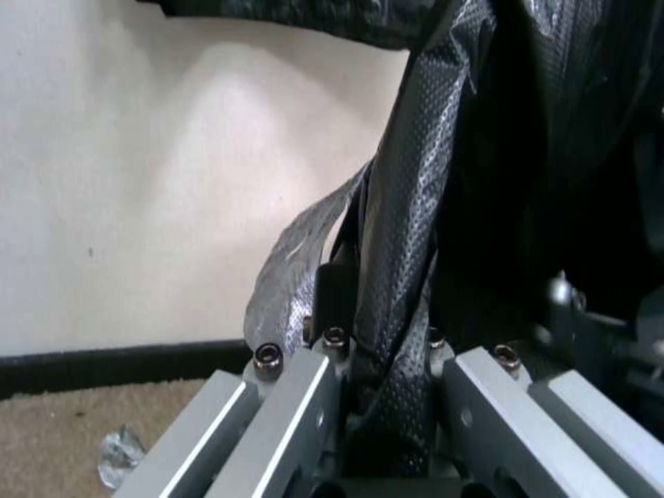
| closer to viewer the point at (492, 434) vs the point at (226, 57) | The point at (492, 434). |
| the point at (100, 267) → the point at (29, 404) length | 18.0 cm. |
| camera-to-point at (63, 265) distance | 37.9 cm. |
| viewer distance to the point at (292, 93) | 36.3 cm. |
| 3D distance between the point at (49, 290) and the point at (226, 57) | 29.1 cm. |
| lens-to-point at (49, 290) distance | 38.8 cm. |
